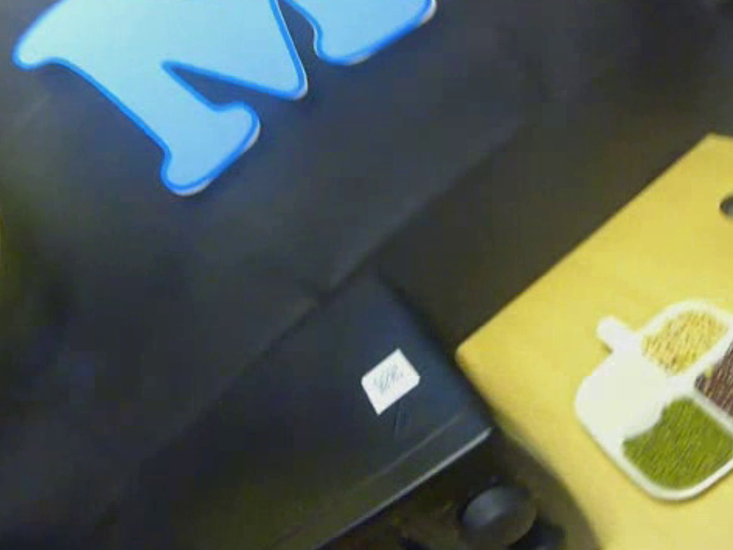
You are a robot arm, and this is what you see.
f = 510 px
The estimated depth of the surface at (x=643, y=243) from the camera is 521 mm.
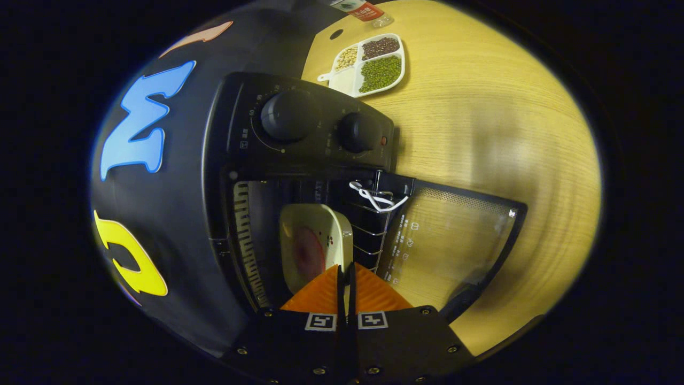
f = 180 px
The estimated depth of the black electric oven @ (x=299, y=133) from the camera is 93 mm.
